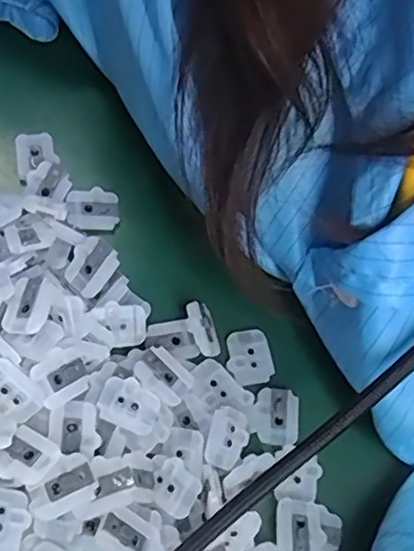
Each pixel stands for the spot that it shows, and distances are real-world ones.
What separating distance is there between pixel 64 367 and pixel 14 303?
3.0 cm

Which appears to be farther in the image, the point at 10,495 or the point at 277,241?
the point at 277,241

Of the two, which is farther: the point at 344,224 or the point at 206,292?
the point at 206,292

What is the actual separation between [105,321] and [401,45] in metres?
0.130

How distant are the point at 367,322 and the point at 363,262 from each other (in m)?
0.020

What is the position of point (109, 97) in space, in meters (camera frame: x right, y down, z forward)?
(-0.043, -0.078, 0.276)

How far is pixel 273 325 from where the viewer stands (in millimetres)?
256

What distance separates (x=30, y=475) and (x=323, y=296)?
118mm

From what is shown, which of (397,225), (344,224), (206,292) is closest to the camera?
(397,225)

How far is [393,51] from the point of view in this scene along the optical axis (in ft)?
0.599

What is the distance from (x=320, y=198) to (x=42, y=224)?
10.0 centimetres

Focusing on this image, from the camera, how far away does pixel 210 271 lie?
26.2 cm

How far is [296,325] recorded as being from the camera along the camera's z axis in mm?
257

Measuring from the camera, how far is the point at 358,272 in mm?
192

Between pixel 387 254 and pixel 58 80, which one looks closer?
pixel 387 254

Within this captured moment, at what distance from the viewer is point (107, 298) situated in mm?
234

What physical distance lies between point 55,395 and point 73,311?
1.31 inches

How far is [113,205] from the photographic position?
0.836 feet

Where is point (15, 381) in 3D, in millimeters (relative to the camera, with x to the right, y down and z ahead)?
(-62, 34, 192)

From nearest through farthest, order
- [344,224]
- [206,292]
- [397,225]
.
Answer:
[397,225], [344,224], [206,292]

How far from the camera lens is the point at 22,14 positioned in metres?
0.269

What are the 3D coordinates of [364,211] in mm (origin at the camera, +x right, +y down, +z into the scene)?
(46, -18, 192)

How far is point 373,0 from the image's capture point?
0.608ft
